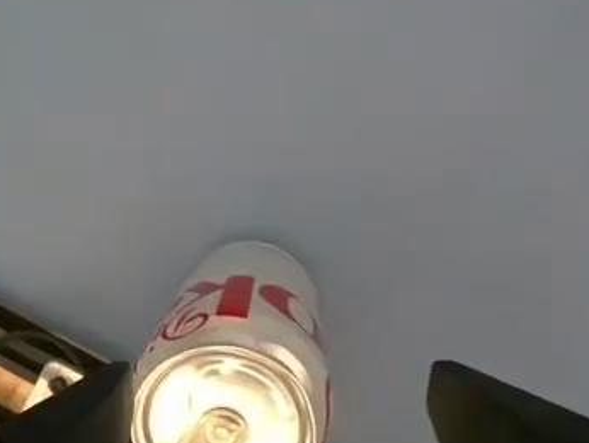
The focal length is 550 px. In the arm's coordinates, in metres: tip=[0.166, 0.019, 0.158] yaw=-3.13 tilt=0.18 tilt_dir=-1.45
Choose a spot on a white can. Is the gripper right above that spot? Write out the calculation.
White can: at (230, 375)
Spot straight below the gripper: (271, 338)
Error right in the picture ≈ -0.011 m
Error up in the picture ≈ -0.010 m
Picture right, in the arm's axes = (cos(yaw), sin(yaw)) = (cos(-3.13), sin(-3.13)) = (-1.000, -0.012)
Picture up, in the arm's axes = (-sin(yaw), cos(yaw)) = (0.012, -1.000)
Move = error right * picture right + error up * picture up = -0.011 * (-1.000, -0.012) + (-0.010) * (0.012, -1.000) = (0.011, 0.010) m
Goal = tip + move = (0.166, 0.019) + (0.011, 0.010) = (0.177, 0.029) m
Length of the move = sqrt(0.011^2 + 0.010^2) = 0.015 m
Lined up (within 0.02 m)? 0.015 < 0.02, so yes
